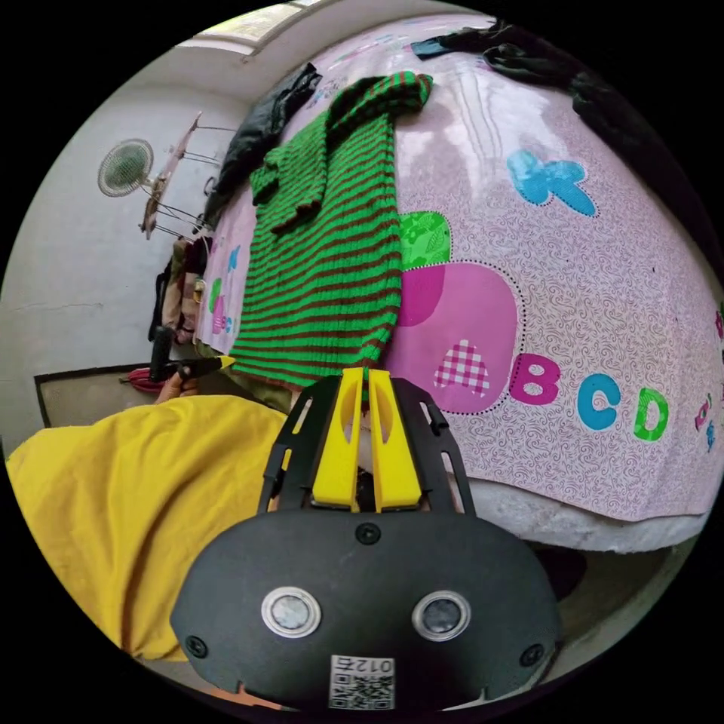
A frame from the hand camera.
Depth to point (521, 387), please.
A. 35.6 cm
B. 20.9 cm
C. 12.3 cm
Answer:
C. 12.3 cm
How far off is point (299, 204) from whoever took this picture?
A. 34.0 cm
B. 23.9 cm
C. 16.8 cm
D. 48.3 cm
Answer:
B. 23.9 cm
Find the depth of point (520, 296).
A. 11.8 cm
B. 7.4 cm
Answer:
A. 11.8 cm
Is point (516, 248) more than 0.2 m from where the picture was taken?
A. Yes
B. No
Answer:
B. No
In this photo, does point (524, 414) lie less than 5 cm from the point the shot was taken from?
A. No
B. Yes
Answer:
A. No
